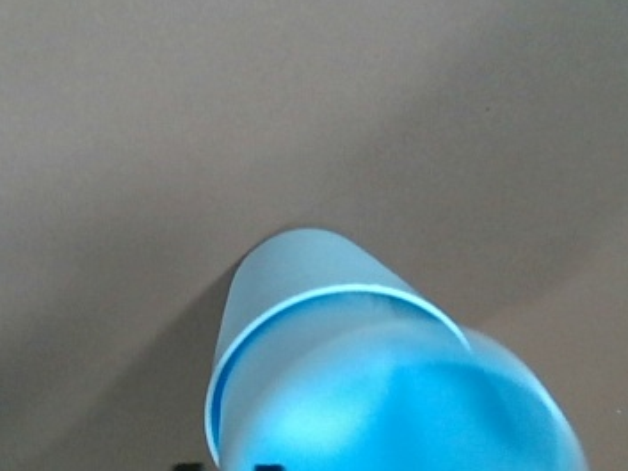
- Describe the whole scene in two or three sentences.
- Two blue cups are seen close up against a plain greyish-brown surface. The nearer one is brighter and blurry, and it overlaps the open end of the paler one behind it. Small dark tips show at the bottom edge, and soft shadows fall across the surface.
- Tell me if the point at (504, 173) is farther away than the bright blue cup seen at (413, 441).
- Yes.
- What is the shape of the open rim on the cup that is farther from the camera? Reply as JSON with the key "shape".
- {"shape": "round"}
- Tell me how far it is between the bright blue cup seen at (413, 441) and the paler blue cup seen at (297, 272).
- Approximately 60 mm.
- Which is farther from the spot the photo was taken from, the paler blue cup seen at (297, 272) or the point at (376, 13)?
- The point at (376, 13).
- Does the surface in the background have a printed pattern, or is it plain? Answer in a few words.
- Plain, with soft shadows
